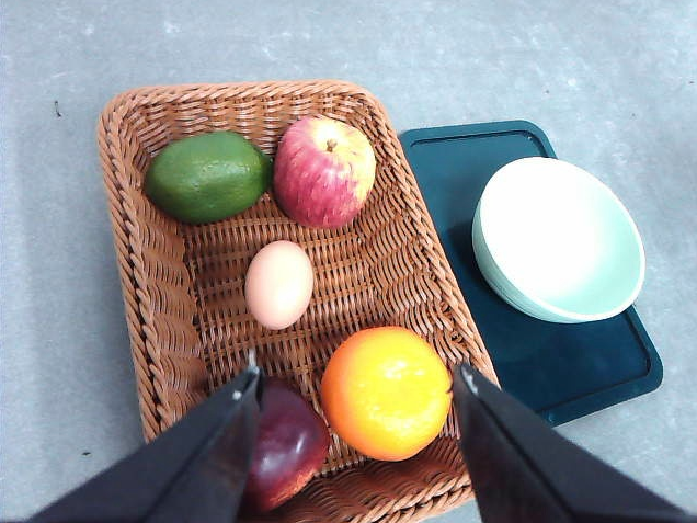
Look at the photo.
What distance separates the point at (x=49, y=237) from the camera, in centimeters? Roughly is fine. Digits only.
34
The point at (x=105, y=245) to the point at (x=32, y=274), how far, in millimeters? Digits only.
47
